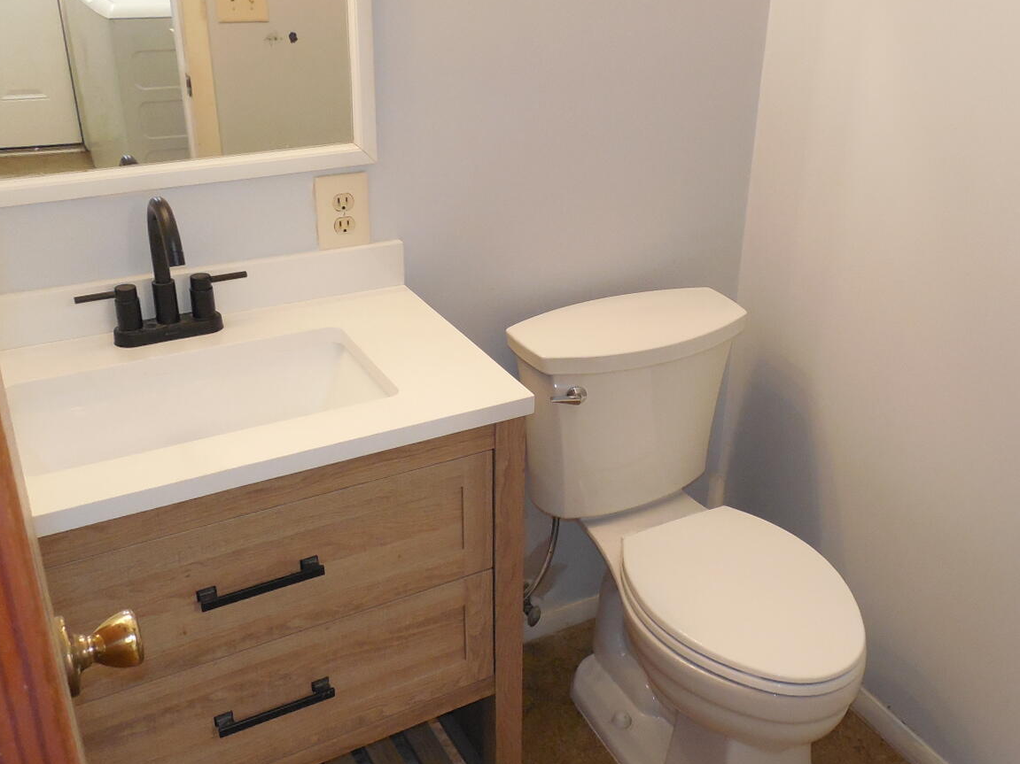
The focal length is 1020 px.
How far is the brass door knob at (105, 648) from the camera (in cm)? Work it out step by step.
Opposite edges: (62, 658), (143, 643)
True size ≈ 6.5 cm
Size in pixels = √((143 − 62)² + (658 − 643)²) = 82 px
Distance from the camera = focal length × true size ÷ size in pixels = 1020 × 6.5 ÷ 82 = 80.9 cm
